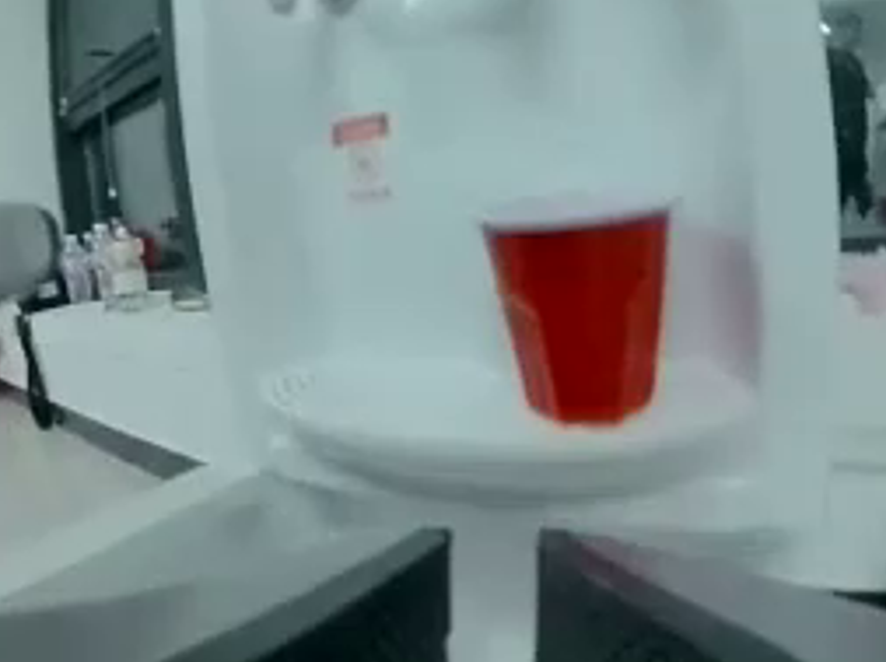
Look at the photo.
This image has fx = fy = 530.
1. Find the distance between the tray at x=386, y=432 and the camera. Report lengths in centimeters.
19.7 cm
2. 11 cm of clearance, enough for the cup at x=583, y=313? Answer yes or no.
Yes
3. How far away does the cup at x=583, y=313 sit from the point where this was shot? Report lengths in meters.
0.159 m
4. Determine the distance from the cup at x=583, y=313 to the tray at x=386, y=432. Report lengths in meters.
0.093 m
